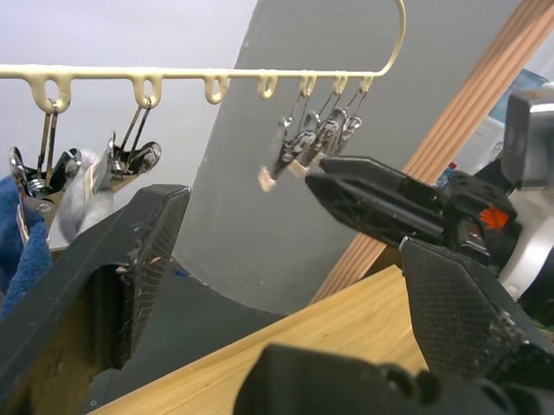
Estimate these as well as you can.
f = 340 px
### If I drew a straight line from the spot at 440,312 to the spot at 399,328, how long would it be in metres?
around 0.454 metres

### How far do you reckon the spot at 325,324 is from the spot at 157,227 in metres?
around 0.437 metres

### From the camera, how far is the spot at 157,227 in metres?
around 0.071 metres

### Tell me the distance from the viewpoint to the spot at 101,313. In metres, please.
around 0.062 metres

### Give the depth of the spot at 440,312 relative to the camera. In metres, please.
around 0.079 metres

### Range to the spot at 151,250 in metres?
around 0.068 metres

